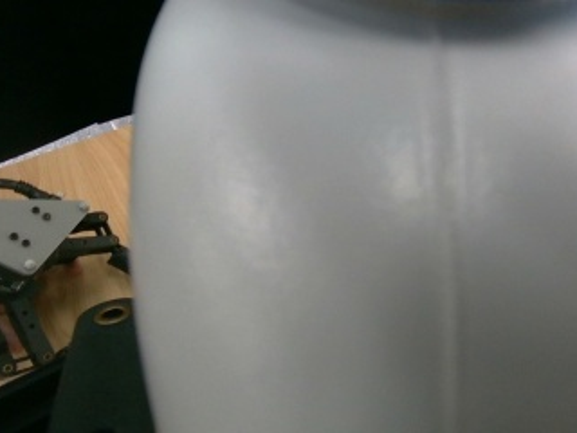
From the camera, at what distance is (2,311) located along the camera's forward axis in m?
0.271

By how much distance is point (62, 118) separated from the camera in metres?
1.057

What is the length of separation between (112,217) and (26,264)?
178mm

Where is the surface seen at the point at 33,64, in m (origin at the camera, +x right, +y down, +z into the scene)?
(-0.620, -0.371, 0.966)

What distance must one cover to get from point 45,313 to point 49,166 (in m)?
0.196

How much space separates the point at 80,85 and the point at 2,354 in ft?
3.120

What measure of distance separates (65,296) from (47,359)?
3.59 inches

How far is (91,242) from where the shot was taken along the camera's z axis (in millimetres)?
322

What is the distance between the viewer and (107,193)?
0.432m

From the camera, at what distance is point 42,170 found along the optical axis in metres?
0.457

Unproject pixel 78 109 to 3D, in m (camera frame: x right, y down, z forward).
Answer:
(-0.560, -0.287, 1.058)

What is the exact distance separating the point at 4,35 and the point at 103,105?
0.249 metres

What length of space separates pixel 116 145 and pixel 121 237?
14.9 cm

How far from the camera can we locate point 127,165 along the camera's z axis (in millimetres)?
462

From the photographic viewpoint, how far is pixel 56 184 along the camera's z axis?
44.1 centimetres

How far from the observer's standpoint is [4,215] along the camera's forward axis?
0.236m

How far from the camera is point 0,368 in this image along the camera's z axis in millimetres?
255

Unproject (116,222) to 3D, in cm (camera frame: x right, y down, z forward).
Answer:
(-17.5, 0.6, 40.5)
